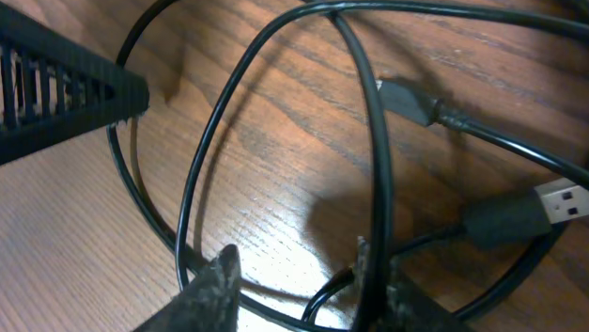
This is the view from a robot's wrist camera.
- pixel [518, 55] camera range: 103 mm
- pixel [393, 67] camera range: 117 mm
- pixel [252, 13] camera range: 141 mm
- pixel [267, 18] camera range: 138 mm
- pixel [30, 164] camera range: 190 mm
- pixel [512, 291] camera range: 97 mm
